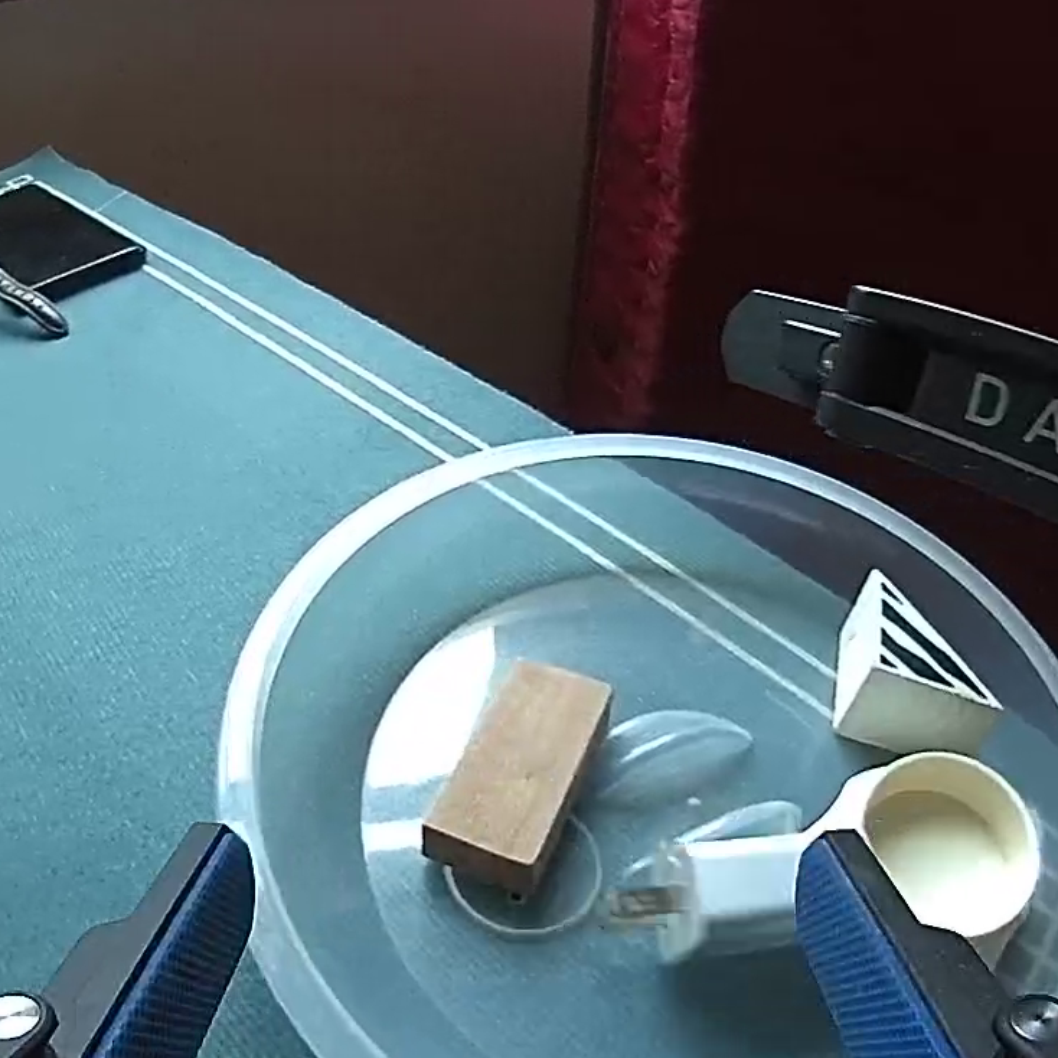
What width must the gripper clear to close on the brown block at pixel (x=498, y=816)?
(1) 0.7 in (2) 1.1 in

2

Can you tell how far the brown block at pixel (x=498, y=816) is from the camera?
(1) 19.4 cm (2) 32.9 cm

1

